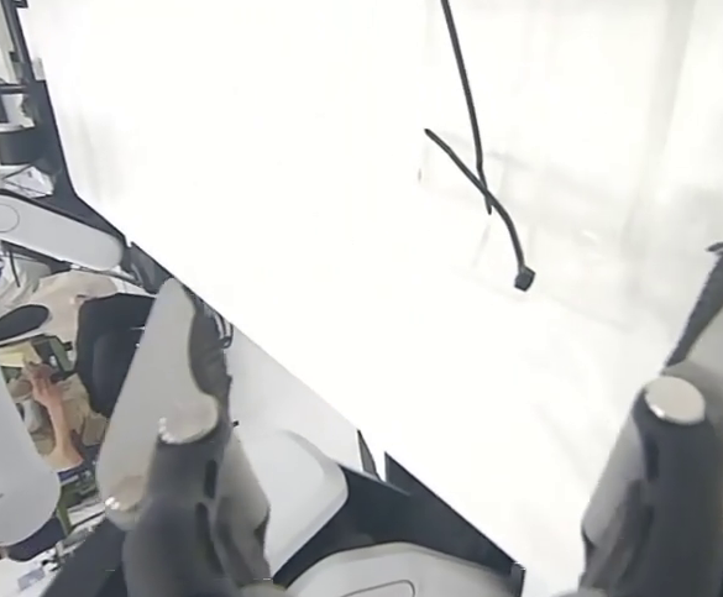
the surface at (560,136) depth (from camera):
15.8 centimetres.
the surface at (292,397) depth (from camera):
230.2 centimetres.
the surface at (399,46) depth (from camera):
20.5 centimetres.
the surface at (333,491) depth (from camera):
61.3 centimetres.
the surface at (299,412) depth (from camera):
229.1 centimetres.
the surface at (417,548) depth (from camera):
66.6 centimetres.
